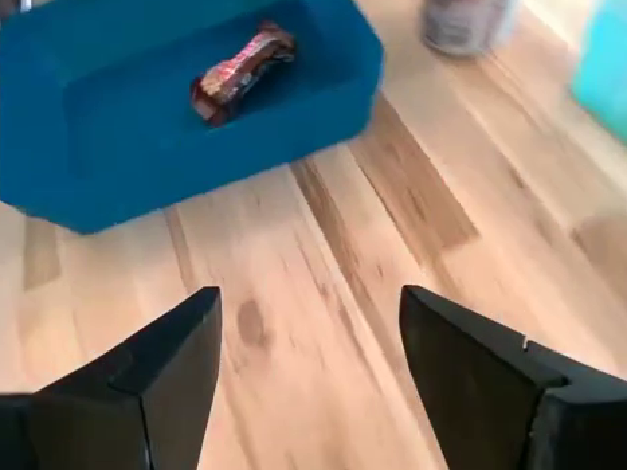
Figure out whether the dark brown candy bar at <220, 87> lies left or right of the hand.
Answer: I'd say left.
Would the hand remain short of the teal basket at <110, 149> following a 36 cm forward move along its axis? Yes or no?
Answer: no
The teal basket at <110, 149> sideways from the fingers: how far?
Answer: About 14.6 cm to the left.
In the image, to point at the dark brown candy bar at <220, 87>, up or down for the end effector?
Answer: Up, in its own frame.
